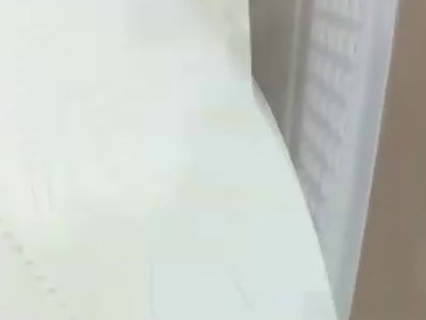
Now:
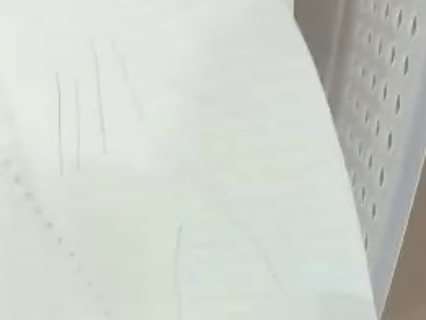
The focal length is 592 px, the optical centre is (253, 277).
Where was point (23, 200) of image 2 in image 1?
[3, 239]
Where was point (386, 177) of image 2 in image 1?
[339, 198]
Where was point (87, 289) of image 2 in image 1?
out of view
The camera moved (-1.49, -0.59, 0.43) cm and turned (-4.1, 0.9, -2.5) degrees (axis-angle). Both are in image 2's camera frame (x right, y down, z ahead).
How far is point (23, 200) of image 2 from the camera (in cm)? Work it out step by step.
Same point in image 1: (3, 239)
Lens distortion: too large to triangulate
Depth ≈ 23.4 cm
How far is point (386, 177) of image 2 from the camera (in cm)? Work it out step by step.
Same point in image 1: (339, 198)
Lens distortion: small
With the camera's turn undone = (339, 198) rotated by (4.1, -0.9, 2.5) degrees = (335, 158)
Disparity in x = 335 - 386 = -51 px
Pixels from centre = 335 - 253 = 82 px
Depth = (focal length × move right - pixels from centre × move ahead) / disparity = (592 × (-1.49) - 82 × 0.43) / (-51) = (-882.08 - 35.26) / (-51) = -917.34 / (-51) = 18.0 cm
